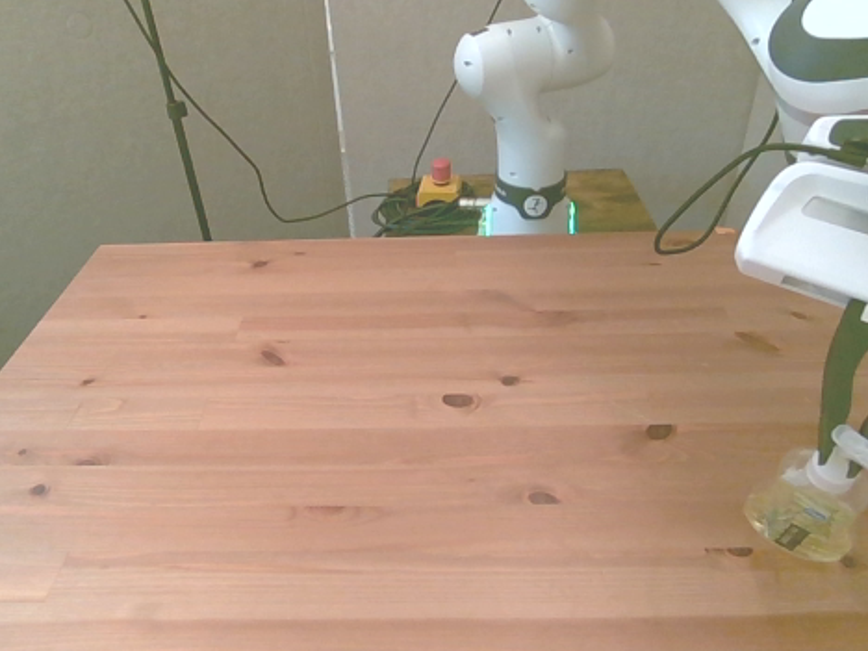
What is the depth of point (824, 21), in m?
0.476
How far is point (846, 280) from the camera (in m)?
0.440
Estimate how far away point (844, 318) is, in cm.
44.1
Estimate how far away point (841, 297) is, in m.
0.465
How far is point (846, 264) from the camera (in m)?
0.442
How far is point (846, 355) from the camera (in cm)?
43.5
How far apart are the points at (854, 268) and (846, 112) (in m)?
0.122
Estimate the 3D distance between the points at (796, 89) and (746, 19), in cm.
17.8
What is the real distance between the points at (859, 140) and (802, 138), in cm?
10.2
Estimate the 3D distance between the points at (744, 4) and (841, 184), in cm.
26.3
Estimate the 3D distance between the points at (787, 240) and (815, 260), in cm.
2.0
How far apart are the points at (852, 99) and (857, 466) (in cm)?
23.7
